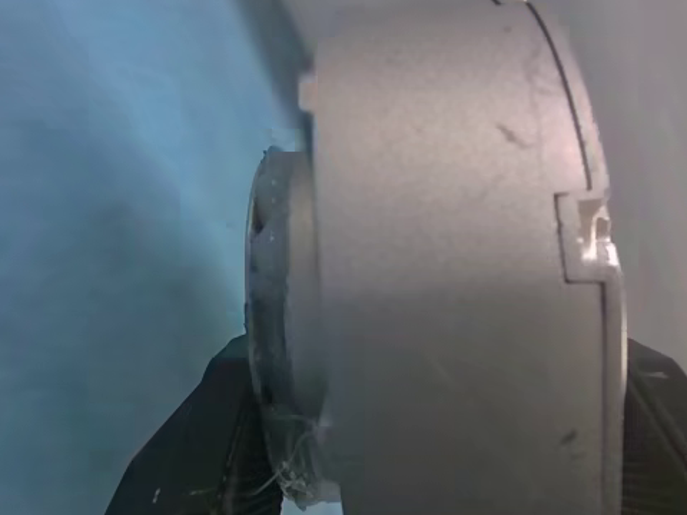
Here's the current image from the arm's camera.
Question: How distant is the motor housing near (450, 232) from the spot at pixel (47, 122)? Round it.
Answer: 7 inches

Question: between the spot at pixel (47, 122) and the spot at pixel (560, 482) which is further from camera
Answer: the spot at pixel (47, 122)

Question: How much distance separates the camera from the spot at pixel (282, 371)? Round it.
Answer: 3 inches

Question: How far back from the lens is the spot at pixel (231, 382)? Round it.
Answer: 3 inches

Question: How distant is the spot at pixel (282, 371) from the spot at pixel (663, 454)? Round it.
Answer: 2 inches

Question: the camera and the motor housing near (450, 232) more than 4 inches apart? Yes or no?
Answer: no

